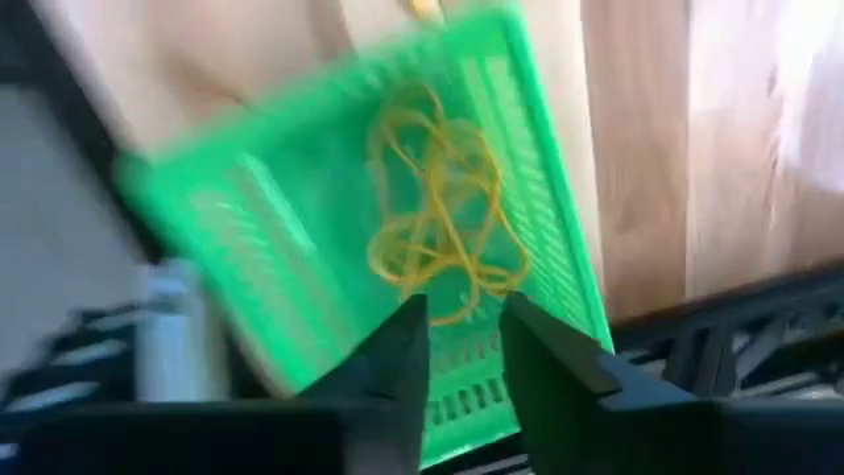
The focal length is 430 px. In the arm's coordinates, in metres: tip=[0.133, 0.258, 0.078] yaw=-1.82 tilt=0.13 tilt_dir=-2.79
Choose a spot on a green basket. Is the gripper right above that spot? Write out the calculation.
Green basket: pixel (253, 195)
Spot straight below the gripper: (442, 197)
Error right in the picture: about -0.074 m
Error up in the picture: about 0.006 m
Picture right, in the arm's axes = (cos(yaw), sin(yaw)) = (cos(-1.82), sin(-1.82)) = (-0.247, -0.969)
Picture up, in the arm's axes = (-sin(yaw), cos(yaw)) = (0.969, -0.247)
Move = error right * picture right + error up * picture up = -0.074 * (-0.247, -0.969) + 0.006 * (0.969, -0.247) = (0.024, 0.070) m
New position = tip + move = (0.133, 0.258) + (0.024, 0.070) = (0.157, 0.328) m
Distance to move = sqrt(0.024^2 + 0.070^2) = 0.074 m
Lined up (within 0.02 m)? 0.074 >= 0.02, so no
